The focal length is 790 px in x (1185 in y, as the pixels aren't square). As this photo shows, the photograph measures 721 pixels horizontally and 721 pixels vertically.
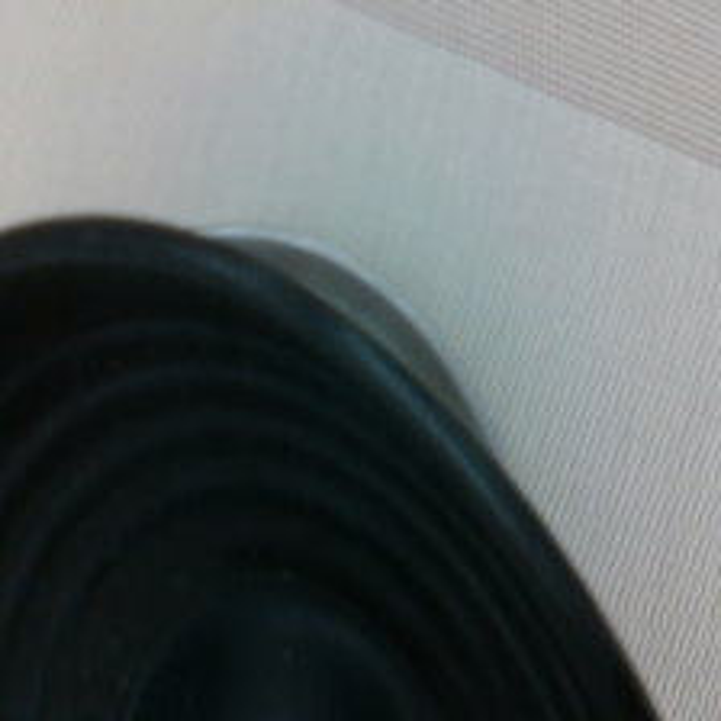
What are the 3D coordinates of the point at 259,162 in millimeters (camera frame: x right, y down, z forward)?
(-37, -44, 260)

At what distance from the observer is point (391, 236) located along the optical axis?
0.826ft

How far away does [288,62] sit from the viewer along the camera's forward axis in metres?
0.263

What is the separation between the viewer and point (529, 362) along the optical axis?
242 mm

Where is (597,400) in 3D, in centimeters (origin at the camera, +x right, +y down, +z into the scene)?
(6.8, 0.8, 24.0)

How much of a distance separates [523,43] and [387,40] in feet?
0.143

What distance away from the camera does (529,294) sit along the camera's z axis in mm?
244

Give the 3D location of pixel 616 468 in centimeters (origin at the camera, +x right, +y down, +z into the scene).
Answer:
(7.3, 2.1, 23.8)

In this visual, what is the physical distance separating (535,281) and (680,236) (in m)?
0.045

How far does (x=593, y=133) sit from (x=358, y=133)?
74 mm

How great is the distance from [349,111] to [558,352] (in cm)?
8.5

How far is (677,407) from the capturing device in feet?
0.784

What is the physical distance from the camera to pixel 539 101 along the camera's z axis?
0.827 ft

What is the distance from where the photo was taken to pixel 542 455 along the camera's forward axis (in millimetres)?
240

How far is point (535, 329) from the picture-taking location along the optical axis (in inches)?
9.56

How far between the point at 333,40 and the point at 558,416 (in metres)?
0.110

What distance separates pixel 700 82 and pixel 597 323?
60mm

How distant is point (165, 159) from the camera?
10.34 inches
